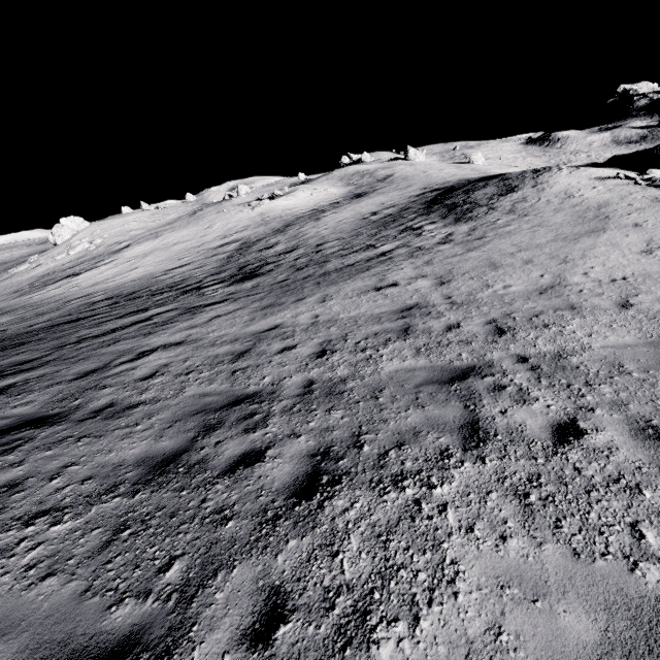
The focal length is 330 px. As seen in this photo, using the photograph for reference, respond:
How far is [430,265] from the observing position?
13.3m

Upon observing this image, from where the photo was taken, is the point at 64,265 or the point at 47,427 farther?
the point at 64,265

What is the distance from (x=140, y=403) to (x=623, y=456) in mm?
7670

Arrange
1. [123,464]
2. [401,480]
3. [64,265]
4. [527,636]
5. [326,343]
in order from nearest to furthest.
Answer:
[527,636]
[401,480]
[123,464]
[326,343]
[64,265]

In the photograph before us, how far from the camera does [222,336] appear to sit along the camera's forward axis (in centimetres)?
996

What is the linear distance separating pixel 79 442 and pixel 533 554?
626 cm

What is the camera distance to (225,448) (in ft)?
15.3

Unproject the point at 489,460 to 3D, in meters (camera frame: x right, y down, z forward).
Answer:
(1.84, 1.51, 3.82)

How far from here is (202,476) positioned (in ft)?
13.5

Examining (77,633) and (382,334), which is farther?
(382,334)

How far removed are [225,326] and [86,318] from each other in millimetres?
10022

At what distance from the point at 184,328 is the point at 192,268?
1449 cm

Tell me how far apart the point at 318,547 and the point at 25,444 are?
219 inches

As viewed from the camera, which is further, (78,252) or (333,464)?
(78,252)

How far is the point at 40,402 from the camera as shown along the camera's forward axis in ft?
23.8

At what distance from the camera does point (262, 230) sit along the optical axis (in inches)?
1289

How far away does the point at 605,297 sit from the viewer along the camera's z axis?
27.8 ft

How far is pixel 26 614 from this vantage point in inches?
106

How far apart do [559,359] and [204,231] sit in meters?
37.3

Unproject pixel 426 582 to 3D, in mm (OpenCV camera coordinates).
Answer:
(759, 1985, 2598)

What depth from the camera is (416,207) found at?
2503cm

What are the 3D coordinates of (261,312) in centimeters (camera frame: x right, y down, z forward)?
(-241, -60, 1162)

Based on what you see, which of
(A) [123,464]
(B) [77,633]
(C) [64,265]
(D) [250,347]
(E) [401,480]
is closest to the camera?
(B) [77,633]
